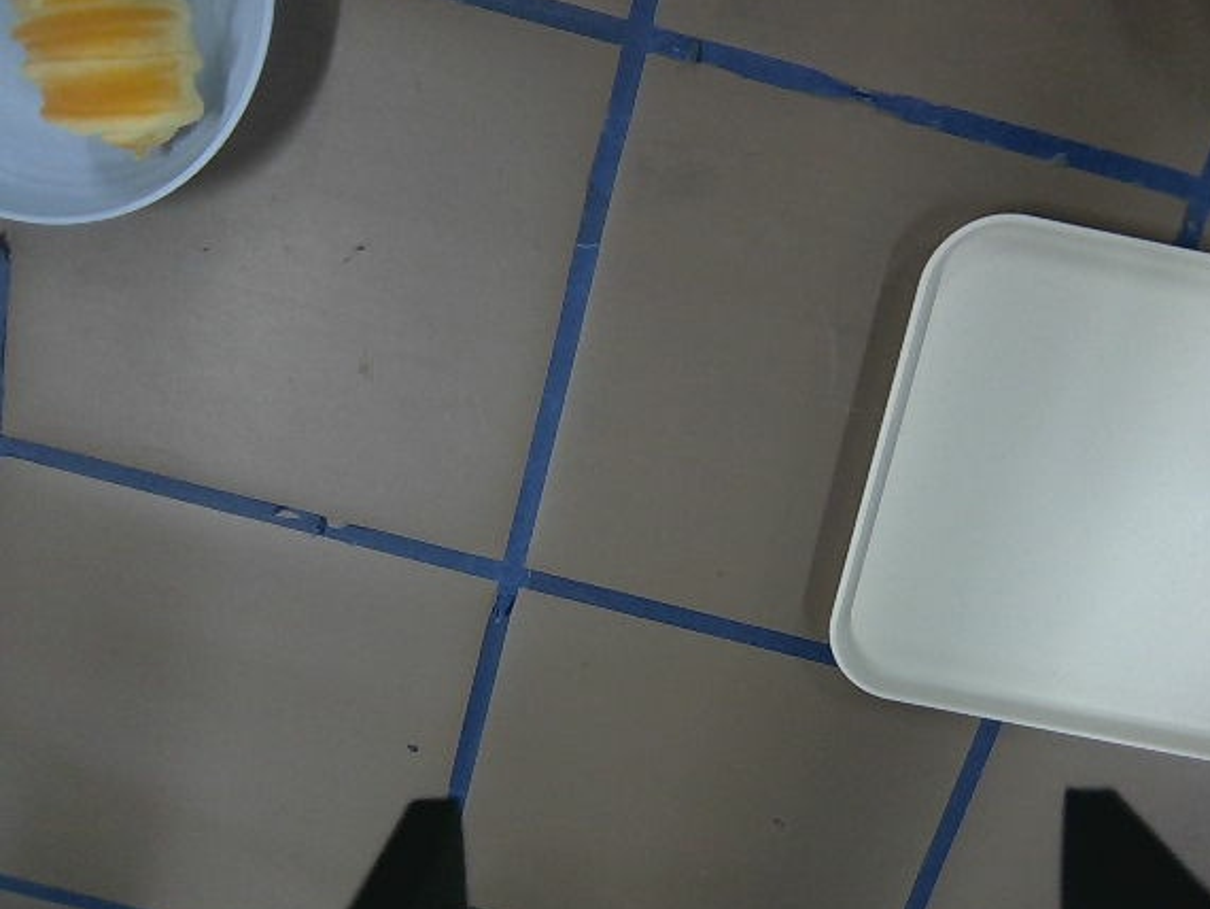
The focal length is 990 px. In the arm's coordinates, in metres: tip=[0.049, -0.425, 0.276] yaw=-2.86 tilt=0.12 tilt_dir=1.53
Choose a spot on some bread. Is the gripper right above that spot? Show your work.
Bread: at (105, 47)
Where the gripper would land: (736, 446)
Error right in the picture ≈ -0.227 m
Error up in the picture ≈ 0.164 m
Picture right, in the arm's axes = (cos(yaw), sin(yaw)) = (cos(-2.86), sin(-2.86)) = (-0.961, -0.278)
Picture up, in the arm's axes = (-sin(yaw), cos(yaw)) = (0.278, -0.961)
Move = error right × picture right + error up × picture up = -0.227 × (-0.961, -0.278) + 0.164 × (0.278, -0.961) = (0.264, -0.094) m
New position = tip + move = (0.049, -0.425) + (0.264, -0.094) = (0.313, -0.519) m
Length of the move = √(0.264² + (-0.094)²) = 0.280 m
Lined up (within 0.02 m)? 0.280 ≥ 0.02, so no
